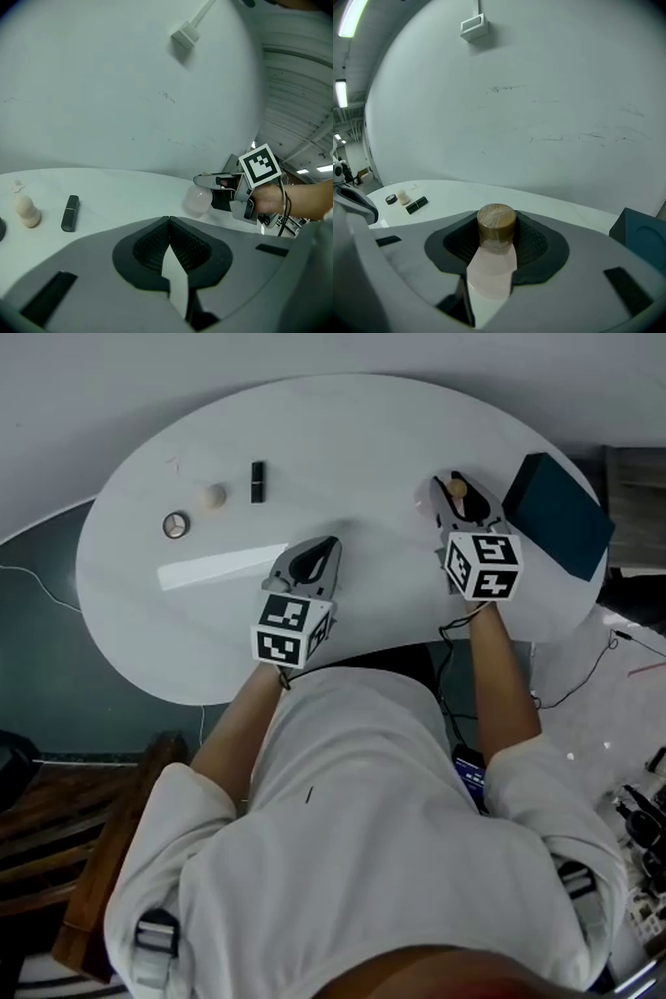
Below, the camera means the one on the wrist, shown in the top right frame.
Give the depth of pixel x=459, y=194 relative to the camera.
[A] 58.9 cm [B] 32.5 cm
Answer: B
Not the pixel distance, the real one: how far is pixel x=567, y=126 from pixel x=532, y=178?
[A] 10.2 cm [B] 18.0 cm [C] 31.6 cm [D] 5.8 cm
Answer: B
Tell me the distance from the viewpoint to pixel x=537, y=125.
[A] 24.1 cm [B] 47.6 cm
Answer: A
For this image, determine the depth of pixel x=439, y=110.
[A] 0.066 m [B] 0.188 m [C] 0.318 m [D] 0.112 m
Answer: C
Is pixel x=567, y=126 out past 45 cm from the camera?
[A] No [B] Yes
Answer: A
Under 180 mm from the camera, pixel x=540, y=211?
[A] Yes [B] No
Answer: B
